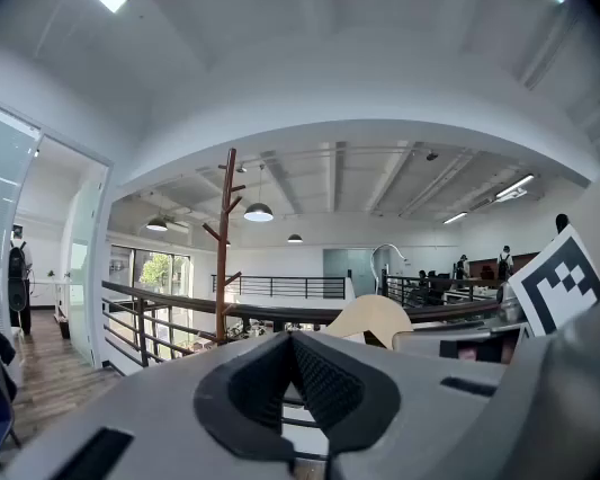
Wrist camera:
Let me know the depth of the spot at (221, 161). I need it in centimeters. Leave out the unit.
137.0

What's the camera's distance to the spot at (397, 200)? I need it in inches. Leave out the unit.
205.0

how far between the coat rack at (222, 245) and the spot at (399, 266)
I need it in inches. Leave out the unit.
275.6

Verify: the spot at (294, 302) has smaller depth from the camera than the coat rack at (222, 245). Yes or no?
No

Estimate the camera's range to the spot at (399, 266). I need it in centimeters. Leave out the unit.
615.1

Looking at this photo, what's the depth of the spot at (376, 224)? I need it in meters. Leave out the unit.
6.312

